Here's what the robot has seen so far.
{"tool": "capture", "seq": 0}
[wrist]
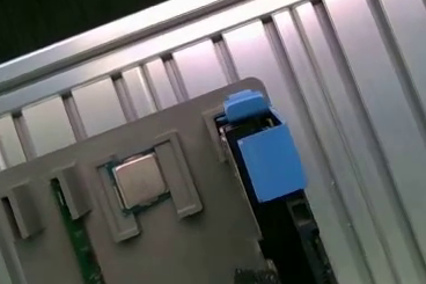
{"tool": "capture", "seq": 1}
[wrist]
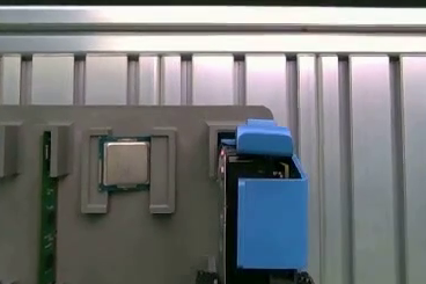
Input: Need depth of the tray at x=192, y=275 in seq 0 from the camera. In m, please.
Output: 0.320 m
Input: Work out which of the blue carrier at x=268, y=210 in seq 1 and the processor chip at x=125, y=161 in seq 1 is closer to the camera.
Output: the blue carrier
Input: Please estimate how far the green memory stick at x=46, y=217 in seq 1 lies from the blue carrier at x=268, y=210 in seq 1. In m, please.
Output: 0.229 m
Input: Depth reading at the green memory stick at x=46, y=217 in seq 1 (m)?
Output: 0.305 m
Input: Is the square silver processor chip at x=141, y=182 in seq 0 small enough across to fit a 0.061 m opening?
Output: yes
